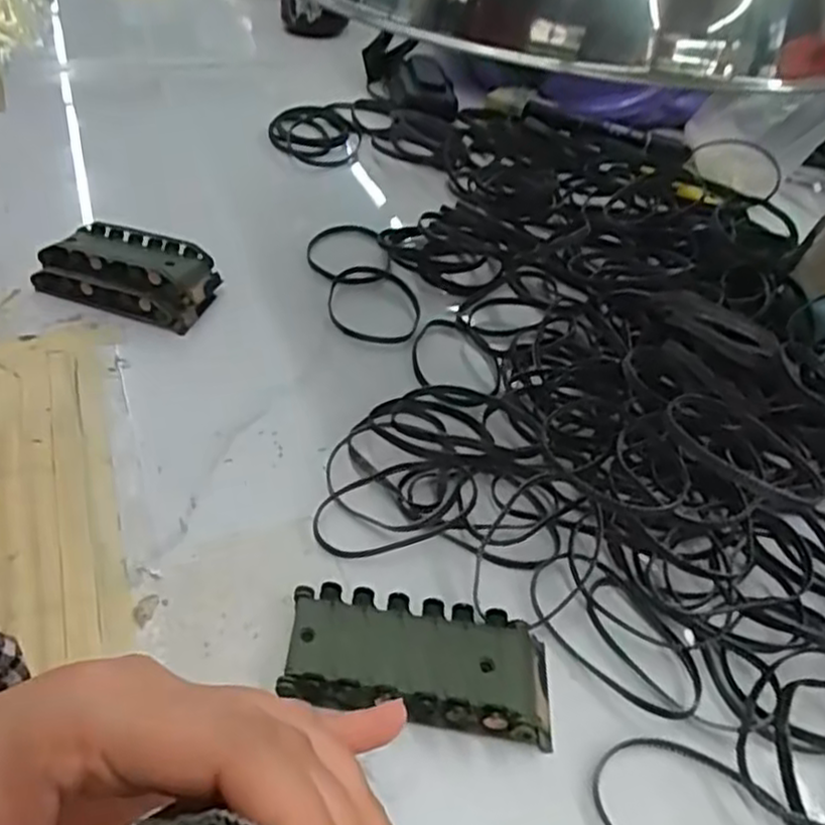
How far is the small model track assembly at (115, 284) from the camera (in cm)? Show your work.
Endpoints: (41, 248), (213, 300)
Real span ≈ 10.4 cm
Apparent span = √((213 - 41)² + (300 - 248)²) = 180 px
Focal length ≈ 760 px
Depth = focal length × real span / apparent span = 760 × 10.4 / 180 = 43.9 cm
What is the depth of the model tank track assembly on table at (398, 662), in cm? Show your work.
Endpoints: (291, 634), (548, 686)
Real span ≈ 9.6 cm
Apparent span = √((548 - 291)² + (686 - 634)²) = 262 px
Depth = focal length × real span / apparent span = 760 × 9.6 / 262 = 27.8 cm
